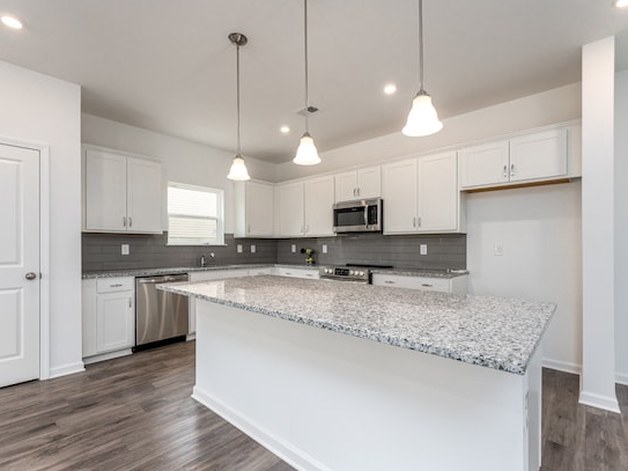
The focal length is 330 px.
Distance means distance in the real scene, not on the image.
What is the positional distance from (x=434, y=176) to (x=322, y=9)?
7.27 feet

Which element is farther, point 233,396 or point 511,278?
point 511,278

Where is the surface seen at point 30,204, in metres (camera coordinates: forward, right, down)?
(2.84, -2.49, -0.27)

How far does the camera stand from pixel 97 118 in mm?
3811

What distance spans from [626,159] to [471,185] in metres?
1.22

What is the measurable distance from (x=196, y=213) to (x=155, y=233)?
836 millimetres

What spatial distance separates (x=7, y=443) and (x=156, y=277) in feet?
6.53

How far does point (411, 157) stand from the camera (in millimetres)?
3932

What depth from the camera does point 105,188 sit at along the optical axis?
11.9 ft

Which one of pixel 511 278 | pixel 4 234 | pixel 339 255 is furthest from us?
pixel 339 255

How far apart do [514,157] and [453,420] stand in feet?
9.16

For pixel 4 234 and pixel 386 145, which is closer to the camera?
pixel 4 234

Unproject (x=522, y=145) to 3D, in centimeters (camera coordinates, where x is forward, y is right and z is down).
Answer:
(316, 198, -86)

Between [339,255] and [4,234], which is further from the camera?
[339,255]

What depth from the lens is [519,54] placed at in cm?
264

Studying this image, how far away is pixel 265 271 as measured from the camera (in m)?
5.17

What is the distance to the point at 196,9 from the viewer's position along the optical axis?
83.1 inches

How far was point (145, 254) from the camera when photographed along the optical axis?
421cm

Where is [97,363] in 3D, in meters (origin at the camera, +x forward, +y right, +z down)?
(3.32, -2.22, 1.31)

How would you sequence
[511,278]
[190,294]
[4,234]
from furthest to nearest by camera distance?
[511,278] → [4,234] → [190,294]

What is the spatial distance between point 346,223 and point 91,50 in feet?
10.5

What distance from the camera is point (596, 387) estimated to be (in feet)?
8.22

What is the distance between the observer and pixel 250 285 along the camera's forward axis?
7.75ft
